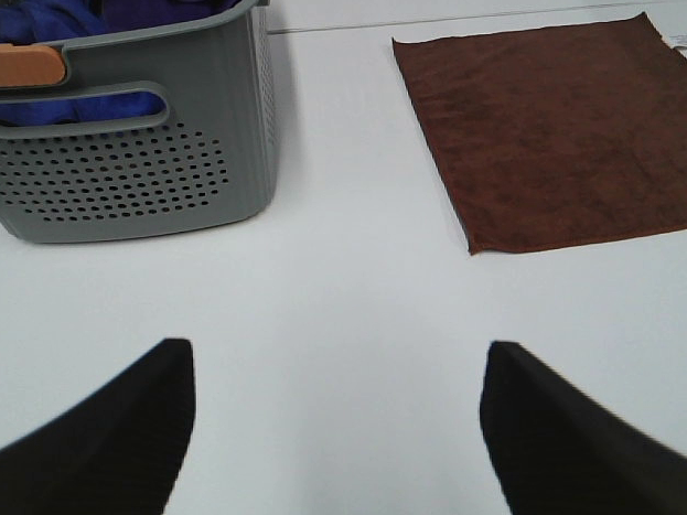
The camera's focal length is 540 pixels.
From the look of it, the spot at pixel [673, 195] is 49 cm from the camera.
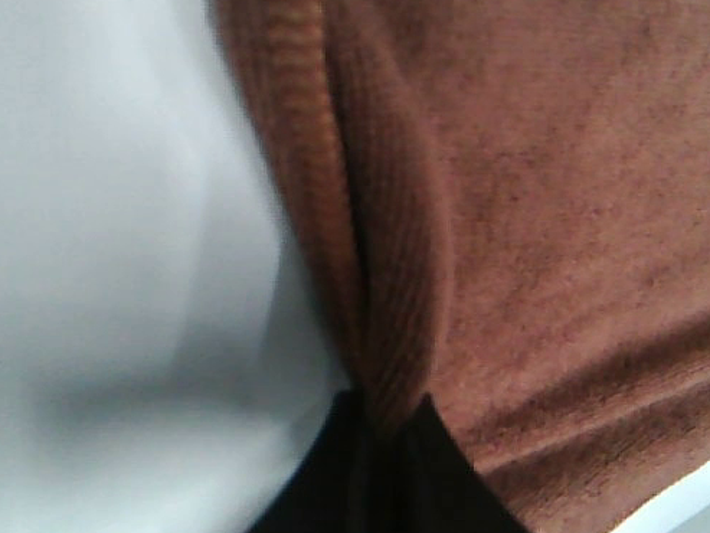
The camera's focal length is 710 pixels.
From the look of it, the spot at pixel [316, 509] is 8 cm from the camera.
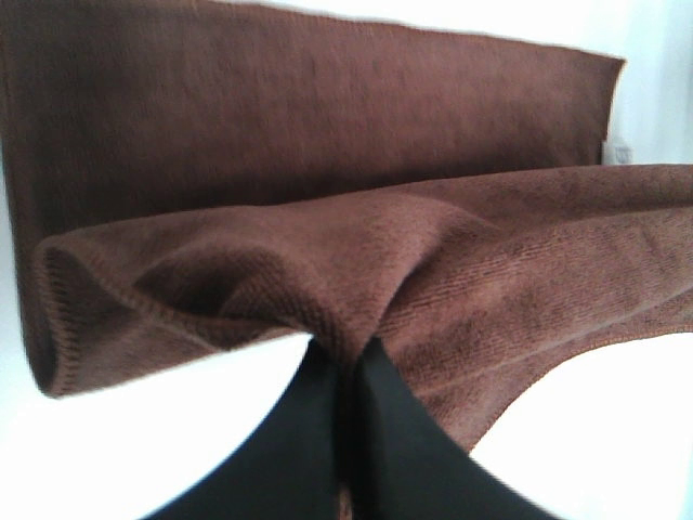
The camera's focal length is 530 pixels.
From the look of it, the spot at pixel [666, 355] is 44 cm from the camera.
